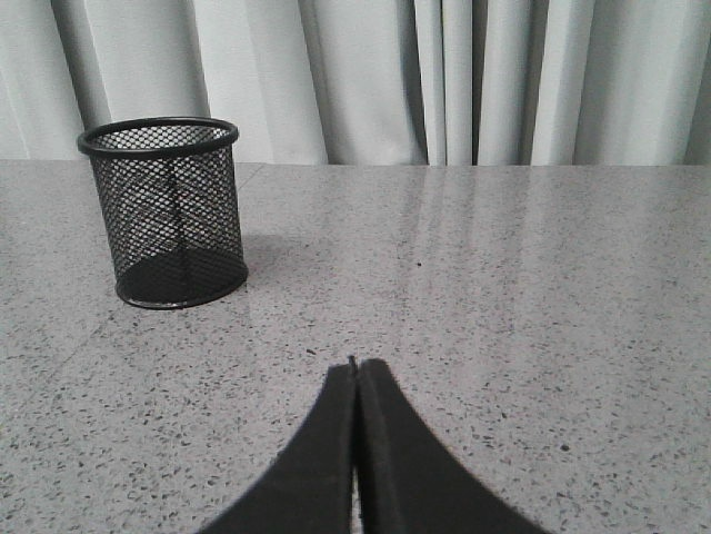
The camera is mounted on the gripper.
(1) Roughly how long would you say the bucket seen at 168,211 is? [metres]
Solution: Around 0.126 metres
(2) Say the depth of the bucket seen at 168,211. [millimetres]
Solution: Around 301 millimetres
